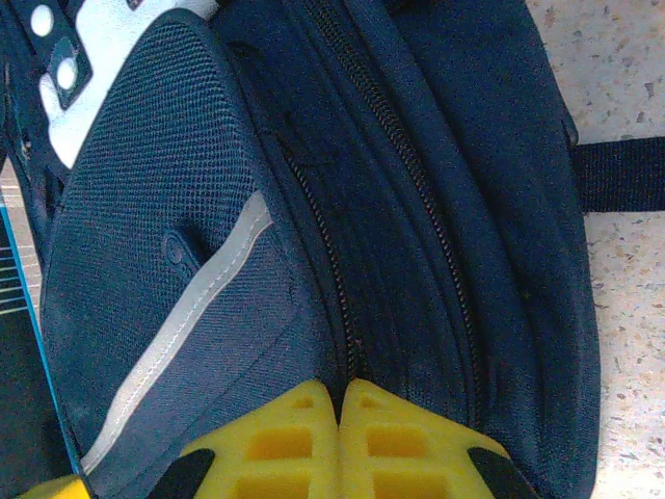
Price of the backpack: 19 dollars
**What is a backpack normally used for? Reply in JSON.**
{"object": "backpack", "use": "carrying belongings on the back"}

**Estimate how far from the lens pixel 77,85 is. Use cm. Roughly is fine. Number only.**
18

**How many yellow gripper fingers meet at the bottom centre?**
Two.

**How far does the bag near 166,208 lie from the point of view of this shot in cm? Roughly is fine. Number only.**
14

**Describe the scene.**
A dark navy backpack with zippers, a mesh pocket and a pale grey stripe lies on a speckled, light-coloured floor. Two yellow gripper fingers reach in from the bottom edge, touching or nearly touching it. A black strap extends to the right, and a white patterned item is partly visible at the top left.

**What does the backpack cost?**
19 dollars

